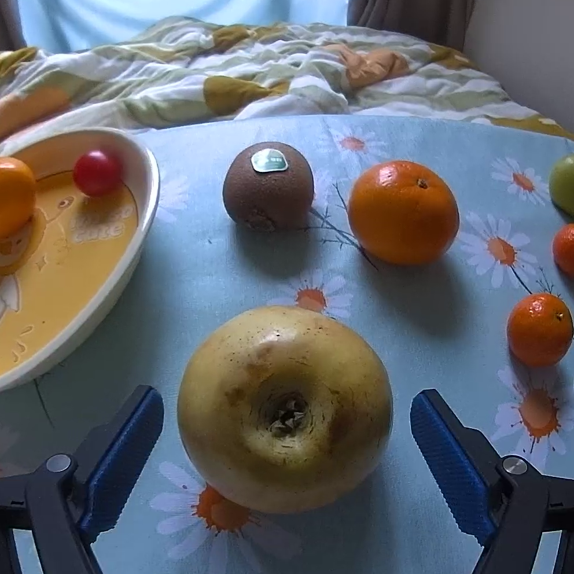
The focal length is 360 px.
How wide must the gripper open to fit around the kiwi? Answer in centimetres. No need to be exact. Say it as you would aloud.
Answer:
Five centimetres.
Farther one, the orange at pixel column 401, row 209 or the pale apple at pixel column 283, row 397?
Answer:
The orange.
